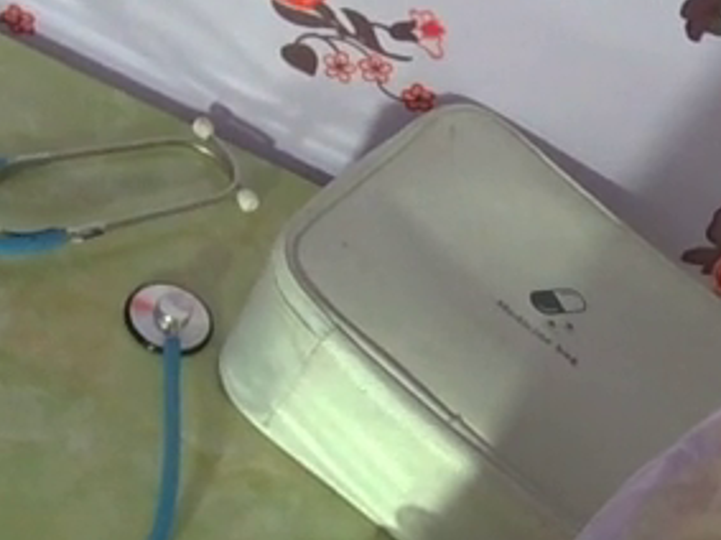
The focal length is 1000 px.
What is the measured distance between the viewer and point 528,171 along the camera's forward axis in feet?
1.957

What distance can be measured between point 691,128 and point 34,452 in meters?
0.413

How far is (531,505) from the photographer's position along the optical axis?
448mm

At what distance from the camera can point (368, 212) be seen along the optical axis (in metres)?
0.516

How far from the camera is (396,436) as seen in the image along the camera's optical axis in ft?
1.531

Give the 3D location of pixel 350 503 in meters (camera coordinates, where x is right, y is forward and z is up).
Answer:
(-0.005, 0.508, -0.119)

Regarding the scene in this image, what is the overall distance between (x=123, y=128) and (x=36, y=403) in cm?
19.9

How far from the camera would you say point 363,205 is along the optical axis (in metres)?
0.518

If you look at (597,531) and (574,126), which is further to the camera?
(574,126)

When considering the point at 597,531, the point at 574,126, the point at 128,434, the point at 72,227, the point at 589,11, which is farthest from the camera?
the point at 574,126

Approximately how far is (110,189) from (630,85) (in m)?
0.307

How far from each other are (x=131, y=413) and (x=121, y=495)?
4.4 centimetres

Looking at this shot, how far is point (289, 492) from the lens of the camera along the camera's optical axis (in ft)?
1.641

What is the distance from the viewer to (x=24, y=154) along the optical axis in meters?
0.568

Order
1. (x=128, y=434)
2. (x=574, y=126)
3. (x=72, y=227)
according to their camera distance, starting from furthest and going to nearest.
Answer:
(x=574, y=126)
(x=72, y=227)
(x=128, y=434)

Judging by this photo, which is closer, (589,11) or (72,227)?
(72,227)

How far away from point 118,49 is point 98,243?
0.149 m

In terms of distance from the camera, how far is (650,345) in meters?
0.546

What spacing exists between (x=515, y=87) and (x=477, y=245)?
124 mm

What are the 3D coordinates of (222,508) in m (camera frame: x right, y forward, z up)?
(-0.065, 0.480, -0.114)

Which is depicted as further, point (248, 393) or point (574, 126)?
point (574, 126)

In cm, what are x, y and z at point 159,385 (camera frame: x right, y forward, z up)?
(-9.9, 50.9, -5.8)

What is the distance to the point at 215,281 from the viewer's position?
56.6cm
